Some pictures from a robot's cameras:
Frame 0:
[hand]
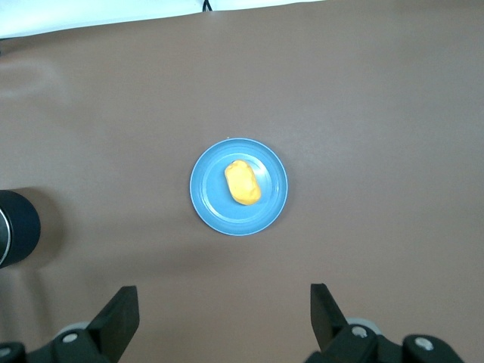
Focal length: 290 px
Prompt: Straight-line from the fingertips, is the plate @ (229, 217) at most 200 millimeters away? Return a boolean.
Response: False

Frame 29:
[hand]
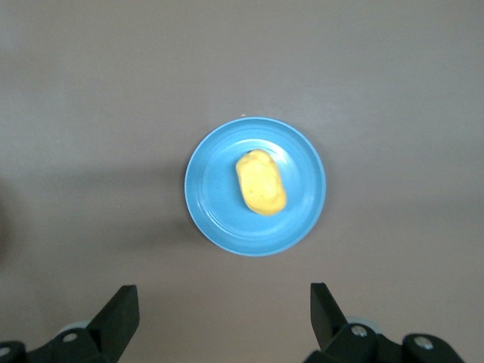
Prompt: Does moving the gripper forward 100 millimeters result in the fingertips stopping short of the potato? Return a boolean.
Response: True

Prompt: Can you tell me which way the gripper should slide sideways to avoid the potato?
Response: Left

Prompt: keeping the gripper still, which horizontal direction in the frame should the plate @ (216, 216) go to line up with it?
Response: Right

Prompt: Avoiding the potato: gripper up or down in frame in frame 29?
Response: Down

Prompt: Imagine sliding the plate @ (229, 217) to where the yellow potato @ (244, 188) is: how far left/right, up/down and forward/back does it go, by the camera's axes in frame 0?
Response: 31 millimeters right; 60 millimeters up; 45 millimeters back

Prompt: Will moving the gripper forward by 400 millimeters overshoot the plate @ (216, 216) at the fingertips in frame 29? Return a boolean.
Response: True

